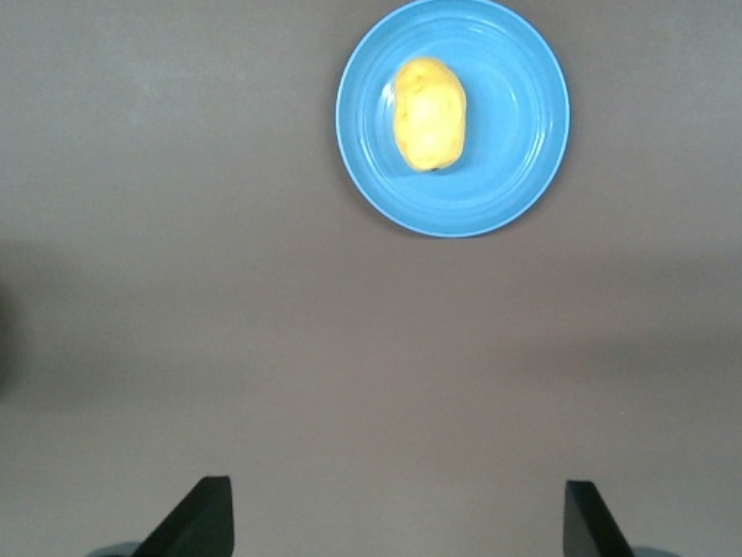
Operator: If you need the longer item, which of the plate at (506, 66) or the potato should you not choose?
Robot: the potato
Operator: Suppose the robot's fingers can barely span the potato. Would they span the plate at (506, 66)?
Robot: no
